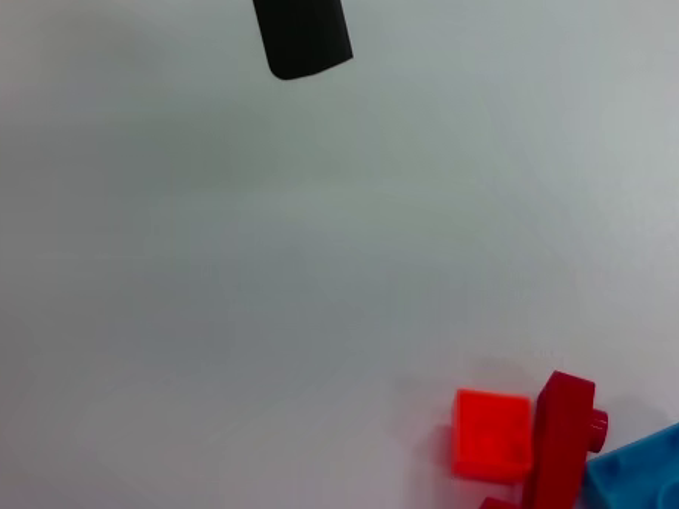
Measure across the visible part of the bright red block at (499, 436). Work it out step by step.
Real size: about 1.7 cm
Opposite edges: (453, 436), (531, 436)
Apparent size = 531 - 453 = 78 px
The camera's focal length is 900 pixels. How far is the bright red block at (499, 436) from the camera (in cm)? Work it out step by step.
Depth = focal length * real size / apparent size = 900 * 1.7 / 78 = 19.6 cm
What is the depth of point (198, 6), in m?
0.281
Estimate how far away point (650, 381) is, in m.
0.209
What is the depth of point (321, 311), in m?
0.221
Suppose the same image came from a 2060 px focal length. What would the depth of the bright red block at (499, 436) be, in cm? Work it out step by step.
Depth = focal length * real size / apparent size = 2060 * 1.7 / 78 = 44.9 cm
